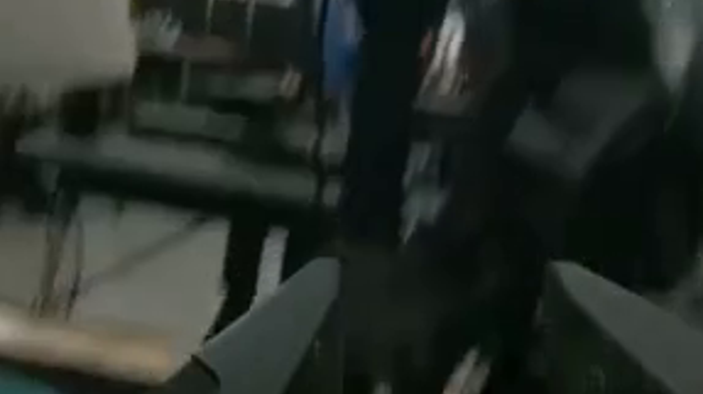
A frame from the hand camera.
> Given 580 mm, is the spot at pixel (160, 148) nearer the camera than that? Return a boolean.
False
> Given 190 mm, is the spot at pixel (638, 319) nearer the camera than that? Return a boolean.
True
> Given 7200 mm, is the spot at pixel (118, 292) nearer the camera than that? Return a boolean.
True
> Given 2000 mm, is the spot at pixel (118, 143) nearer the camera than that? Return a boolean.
True
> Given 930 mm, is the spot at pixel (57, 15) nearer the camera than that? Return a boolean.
True
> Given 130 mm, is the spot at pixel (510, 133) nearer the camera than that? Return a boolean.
False
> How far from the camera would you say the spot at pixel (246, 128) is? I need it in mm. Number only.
1209
